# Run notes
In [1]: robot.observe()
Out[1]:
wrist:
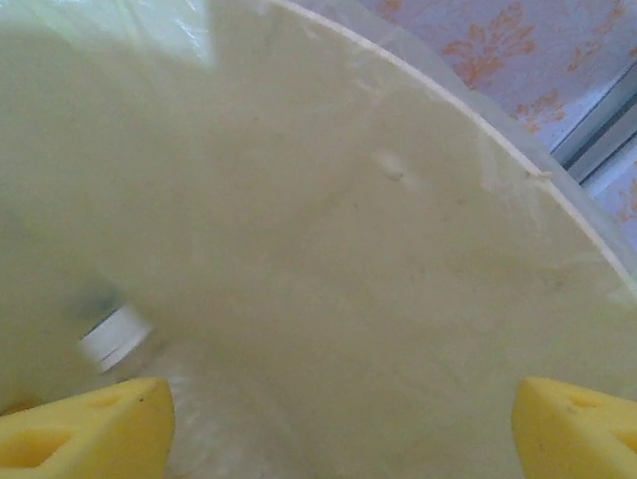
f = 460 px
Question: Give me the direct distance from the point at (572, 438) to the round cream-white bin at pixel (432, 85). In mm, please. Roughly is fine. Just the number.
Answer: 79

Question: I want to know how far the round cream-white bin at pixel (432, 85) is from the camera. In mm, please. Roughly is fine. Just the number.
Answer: 110

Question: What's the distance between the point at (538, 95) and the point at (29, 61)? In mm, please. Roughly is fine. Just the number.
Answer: 293

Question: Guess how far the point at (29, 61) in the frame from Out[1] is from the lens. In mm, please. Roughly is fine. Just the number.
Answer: 131

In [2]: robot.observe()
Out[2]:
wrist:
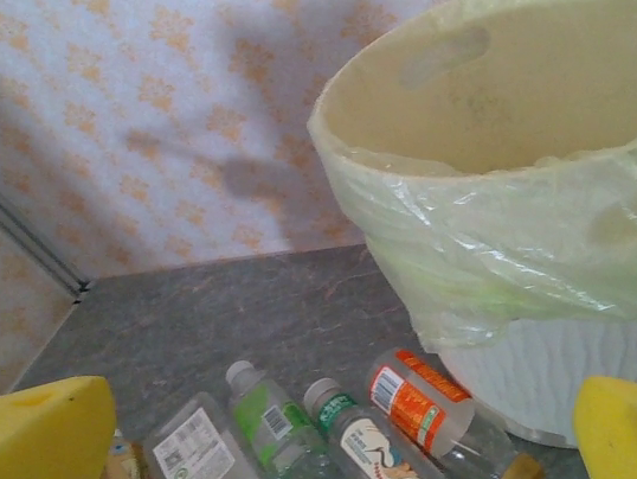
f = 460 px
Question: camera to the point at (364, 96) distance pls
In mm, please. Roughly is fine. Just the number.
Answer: 362

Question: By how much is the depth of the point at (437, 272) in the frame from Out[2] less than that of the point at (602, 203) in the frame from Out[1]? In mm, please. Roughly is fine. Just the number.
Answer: 136

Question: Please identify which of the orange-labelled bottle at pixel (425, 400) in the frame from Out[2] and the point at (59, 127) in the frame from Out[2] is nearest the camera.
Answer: orange-labelled bottle at pixel (425, 400) in the frame from Out[2]

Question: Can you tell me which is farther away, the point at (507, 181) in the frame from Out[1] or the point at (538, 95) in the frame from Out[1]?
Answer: point at (538, 95) in the frame from Out[1]

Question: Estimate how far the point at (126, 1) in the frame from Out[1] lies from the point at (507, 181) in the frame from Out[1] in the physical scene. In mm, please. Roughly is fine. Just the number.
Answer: 107

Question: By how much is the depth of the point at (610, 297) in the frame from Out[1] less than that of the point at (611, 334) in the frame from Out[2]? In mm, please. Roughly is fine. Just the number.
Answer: 152

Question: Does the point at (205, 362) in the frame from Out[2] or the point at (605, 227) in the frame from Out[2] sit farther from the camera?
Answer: point at (205, 362) in the frame from Out[2]

